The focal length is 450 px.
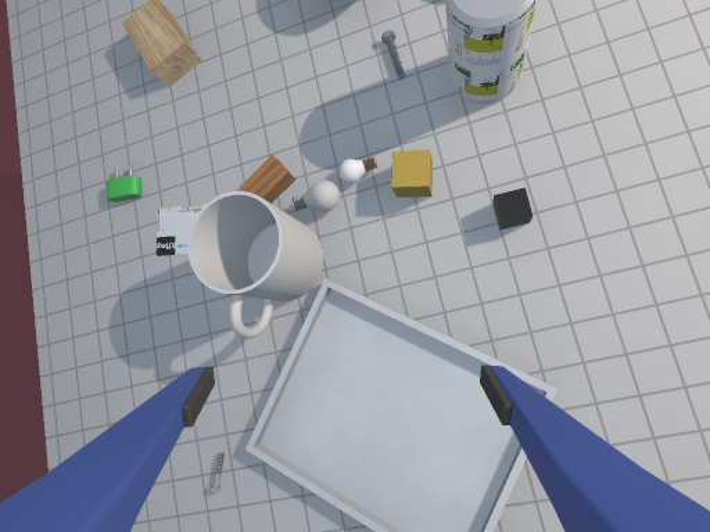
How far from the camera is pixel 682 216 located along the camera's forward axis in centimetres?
38.2

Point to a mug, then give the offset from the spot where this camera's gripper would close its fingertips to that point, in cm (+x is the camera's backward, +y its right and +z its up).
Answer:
(248, 250), offset (-32.9, -10.7, 5.0)

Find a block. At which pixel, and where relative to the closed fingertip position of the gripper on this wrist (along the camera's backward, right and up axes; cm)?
[412, 173], offset (-26.8, 5.4, 11.6)

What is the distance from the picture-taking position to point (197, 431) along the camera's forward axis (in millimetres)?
463

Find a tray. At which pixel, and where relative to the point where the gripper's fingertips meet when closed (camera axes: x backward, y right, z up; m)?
[390,420], offset (-0.274, 0.034, -0.108)

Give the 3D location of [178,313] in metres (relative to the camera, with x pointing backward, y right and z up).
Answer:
(-0.486, -0.189, -0.051)

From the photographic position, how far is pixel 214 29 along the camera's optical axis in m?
0.52

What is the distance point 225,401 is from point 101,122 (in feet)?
1.19

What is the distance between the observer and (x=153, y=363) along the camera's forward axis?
1.593ft

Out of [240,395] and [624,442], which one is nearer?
[624,442]

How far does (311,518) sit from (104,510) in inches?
15.44

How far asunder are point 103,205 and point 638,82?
0.57 meters

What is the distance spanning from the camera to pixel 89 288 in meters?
0.52

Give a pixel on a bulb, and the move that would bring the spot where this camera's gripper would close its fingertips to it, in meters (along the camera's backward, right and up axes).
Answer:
(318,197), offset (-0.292, -0.033, 0.099)

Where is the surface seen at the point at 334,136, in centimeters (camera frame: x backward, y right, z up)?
(-46.9, -2.1, 13.4)

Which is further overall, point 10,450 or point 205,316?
point 10,450

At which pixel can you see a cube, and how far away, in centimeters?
[512, 208], 39.1 centimeters

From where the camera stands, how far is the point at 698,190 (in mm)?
382

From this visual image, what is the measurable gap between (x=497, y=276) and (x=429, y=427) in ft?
0.49

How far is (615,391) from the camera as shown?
378 millimetres

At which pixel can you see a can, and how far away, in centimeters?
(487, 46), 34.3 centimeters

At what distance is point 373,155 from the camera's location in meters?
0.46

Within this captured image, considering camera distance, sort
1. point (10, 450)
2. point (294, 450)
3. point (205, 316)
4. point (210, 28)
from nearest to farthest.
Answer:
point (294, 450), point (205, 316), point (210, 28), point (10, 450)
